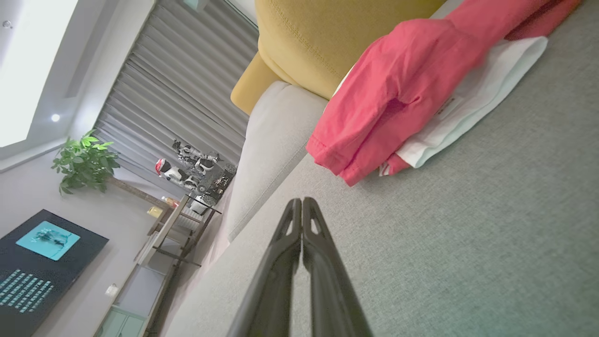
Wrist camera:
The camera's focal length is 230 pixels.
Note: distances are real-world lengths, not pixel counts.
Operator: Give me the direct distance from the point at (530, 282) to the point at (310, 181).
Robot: About 26.0 cm
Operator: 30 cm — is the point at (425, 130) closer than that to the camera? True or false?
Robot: True
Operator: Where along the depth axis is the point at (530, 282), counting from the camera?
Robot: About 11.1 cm
